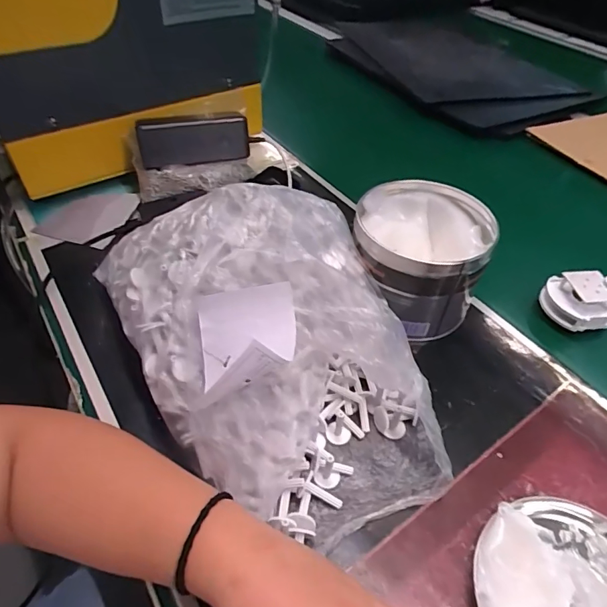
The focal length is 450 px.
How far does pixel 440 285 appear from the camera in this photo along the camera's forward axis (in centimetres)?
38.6

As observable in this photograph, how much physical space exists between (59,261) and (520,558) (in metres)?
0.52

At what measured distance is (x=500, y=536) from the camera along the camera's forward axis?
0.988 feet

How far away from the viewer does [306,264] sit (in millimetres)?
352

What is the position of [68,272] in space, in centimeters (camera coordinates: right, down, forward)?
(-26.0, -3.4, 49.1)

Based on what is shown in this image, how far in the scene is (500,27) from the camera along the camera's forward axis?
1.37 meters

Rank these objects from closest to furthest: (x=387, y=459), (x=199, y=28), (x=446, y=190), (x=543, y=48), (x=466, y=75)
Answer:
1. (x=387, y=459)
2. (x=446, y=190)
3. (x=199, y=28)
4. (x=466, y=75)
5. (x=543, y=48)

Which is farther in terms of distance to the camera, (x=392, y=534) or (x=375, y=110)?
(x=375, y=110)

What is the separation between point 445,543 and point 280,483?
12.3 cm

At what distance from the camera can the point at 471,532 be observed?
0.32 meters

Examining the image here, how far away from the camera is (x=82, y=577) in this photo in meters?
0.45

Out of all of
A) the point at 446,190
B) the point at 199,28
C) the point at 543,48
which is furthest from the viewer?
the point at 543,48

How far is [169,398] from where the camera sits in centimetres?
35.1

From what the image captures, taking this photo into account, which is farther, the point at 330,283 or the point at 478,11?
the point at 478,11

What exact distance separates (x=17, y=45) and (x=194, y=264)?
27.9cm

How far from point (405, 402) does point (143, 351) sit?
0.716 ft

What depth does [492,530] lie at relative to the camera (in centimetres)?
30.6

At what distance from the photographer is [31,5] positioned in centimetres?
33.3

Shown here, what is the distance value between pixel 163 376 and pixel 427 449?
0.706 feet

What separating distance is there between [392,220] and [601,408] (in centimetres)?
25.5

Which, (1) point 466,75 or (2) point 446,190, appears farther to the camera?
(1) point 466,75

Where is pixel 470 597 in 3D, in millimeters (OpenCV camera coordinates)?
(109, 191, 289)

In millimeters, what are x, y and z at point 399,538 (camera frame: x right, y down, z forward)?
(67, 165, 312)
